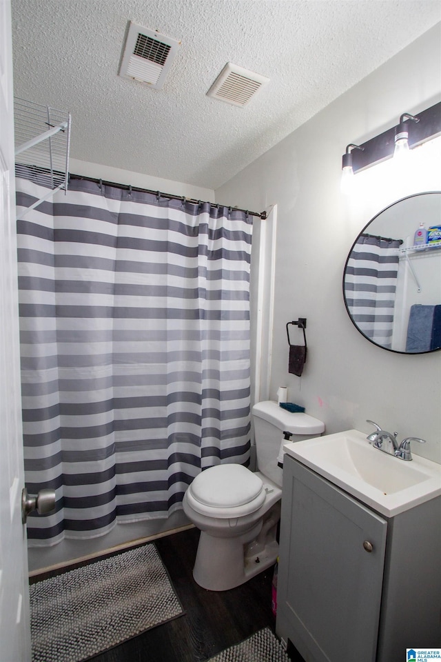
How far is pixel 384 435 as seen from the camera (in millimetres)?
1142

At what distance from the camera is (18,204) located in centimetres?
131

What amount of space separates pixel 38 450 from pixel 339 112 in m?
2.24

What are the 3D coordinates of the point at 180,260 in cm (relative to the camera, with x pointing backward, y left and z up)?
(-178, 25, 43)

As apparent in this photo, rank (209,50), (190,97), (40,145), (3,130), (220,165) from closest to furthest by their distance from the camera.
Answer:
(3,130)
(209,50)
(190,97)
(40,145)
(220,165)

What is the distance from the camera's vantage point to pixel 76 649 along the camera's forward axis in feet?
3.93

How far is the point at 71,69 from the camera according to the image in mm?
1313

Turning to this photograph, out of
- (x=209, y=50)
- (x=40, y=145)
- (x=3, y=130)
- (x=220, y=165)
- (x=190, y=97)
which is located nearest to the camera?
(x=3, y=130)

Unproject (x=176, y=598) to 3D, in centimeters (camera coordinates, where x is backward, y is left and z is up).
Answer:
(-142, 22, -130)

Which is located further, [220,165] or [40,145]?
[220,165]

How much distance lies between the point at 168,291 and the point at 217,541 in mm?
1350

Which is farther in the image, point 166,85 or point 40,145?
point 40,145

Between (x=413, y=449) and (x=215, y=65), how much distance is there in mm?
1799

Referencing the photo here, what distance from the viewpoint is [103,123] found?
1.68 meters

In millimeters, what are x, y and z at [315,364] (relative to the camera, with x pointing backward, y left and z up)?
(-1599, -518, -183)

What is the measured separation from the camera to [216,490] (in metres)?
1.45

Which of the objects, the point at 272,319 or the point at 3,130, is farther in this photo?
the point at 272,319

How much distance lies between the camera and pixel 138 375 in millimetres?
1695

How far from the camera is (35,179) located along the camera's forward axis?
54.5 inches

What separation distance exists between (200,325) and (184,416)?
592mm

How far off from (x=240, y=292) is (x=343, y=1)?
132 centimetres

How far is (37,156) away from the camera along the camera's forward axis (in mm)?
1905

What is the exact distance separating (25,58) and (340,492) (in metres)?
2.12
